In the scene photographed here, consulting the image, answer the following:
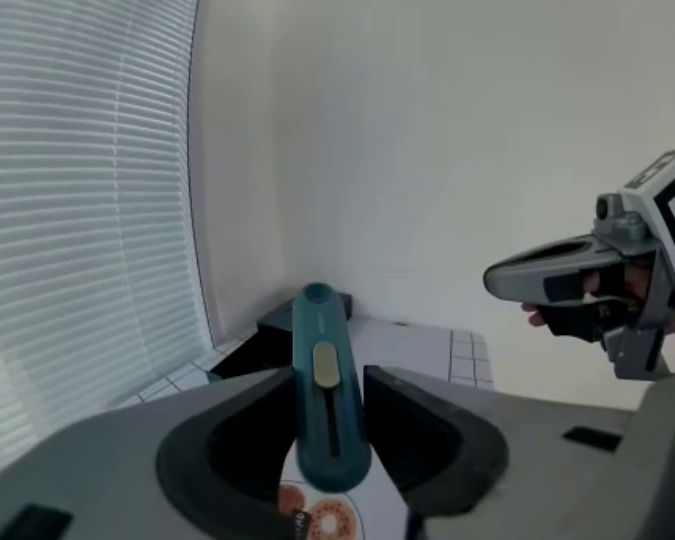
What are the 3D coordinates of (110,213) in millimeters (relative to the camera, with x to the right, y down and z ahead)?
(-402, -97, 312)

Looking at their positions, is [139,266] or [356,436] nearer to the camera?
[356,436]

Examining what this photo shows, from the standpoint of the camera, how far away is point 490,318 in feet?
1.79

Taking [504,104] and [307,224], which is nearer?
[504,104]

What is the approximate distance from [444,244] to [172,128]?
67.8 centimetres

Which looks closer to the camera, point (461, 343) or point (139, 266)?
point (139, 266)

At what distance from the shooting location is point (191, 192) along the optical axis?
1.471 ft

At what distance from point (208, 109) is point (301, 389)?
24.62 inches

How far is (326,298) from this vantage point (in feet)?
0.42

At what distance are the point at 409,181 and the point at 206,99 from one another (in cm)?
53.2

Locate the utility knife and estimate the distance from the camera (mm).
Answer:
(331, 383), 99 mm

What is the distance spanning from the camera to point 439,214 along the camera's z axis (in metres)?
0.54

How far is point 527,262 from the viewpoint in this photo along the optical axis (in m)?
0.17

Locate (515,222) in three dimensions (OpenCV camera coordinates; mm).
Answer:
(415, -105, 479)

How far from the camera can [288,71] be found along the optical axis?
58.4cm

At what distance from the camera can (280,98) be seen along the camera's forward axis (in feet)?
2.02

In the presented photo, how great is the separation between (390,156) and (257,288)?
1.679ft

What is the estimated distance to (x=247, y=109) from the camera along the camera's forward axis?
1.806ft
